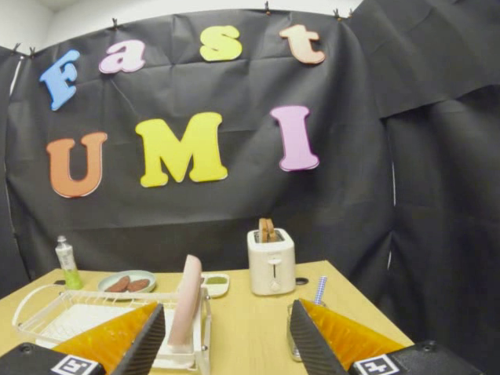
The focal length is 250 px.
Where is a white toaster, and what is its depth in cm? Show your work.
Pixel: (271, 263)
Edge pixels: (249, 263), (294, 260)
Size in the image = √((294 - 249)² + (263 - 260)²) = 45 px
Actual size ≈ 12.3 cm
Depth = focal length × actual size / size in the image = 250 × 12.3 / 45 = 68.3 cm
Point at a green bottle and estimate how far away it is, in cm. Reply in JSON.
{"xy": [67, 263], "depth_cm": 68.7}
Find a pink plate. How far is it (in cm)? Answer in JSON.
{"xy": [189, 298], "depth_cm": 36.3}
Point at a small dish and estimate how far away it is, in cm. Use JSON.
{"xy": [216, 282], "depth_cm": 76.1}
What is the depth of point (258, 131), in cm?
95.5
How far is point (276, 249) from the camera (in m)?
0.649
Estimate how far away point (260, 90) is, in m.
0.938
